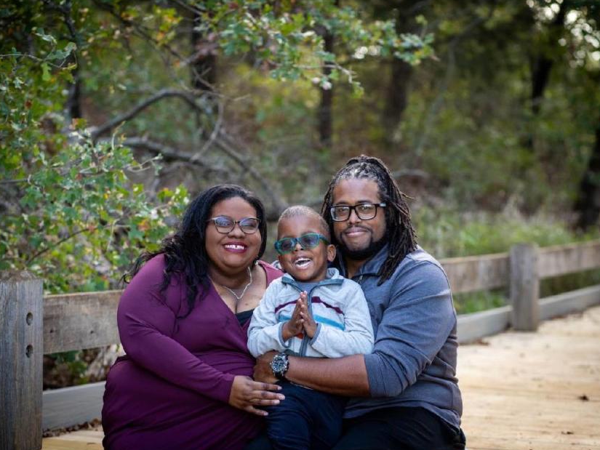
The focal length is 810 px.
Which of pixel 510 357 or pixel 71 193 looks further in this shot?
pixel 510 357

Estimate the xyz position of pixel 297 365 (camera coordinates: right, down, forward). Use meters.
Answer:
(-0.01, 0.56, 3.21)

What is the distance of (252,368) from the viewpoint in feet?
11.3

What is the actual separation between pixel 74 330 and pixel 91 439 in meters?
0.60

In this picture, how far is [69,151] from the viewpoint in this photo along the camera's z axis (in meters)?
4.83

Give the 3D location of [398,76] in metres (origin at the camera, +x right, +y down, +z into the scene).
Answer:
(1.98, -2.97, 16.23)

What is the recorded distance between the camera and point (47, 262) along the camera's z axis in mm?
5289

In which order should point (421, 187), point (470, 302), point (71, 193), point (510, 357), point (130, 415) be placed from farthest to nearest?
point (421, 187) > point (470, 302) > point (510, 357) > point (71, 193) > point (130, 415)

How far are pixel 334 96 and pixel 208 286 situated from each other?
14.0 m

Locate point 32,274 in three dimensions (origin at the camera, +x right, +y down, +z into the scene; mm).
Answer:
(-1307, 241, 3943)

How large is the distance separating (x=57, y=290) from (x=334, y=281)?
8.13 feet

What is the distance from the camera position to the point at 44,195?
188 inches

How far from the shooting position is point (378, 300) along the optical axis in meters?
3.34

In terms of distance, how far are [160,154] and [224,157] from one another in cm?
462

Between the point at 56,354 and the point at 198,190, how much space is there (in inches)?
141

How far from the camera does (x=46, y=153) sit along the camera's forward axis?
6.96 m

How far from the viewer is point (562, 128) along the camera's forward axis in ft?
52.1

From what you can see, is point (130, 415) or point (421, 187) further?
point (421, 187)

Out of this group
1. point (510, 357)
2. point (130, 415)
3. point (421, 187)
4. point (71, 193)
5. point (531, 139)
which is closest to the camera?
point (130, 415)

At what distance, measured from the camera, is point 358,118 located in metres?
18.9

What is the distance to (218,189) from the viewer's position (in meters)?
3.68

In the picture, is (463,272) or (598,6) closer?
(463,272)

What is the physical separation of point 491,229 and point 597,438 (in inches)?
288
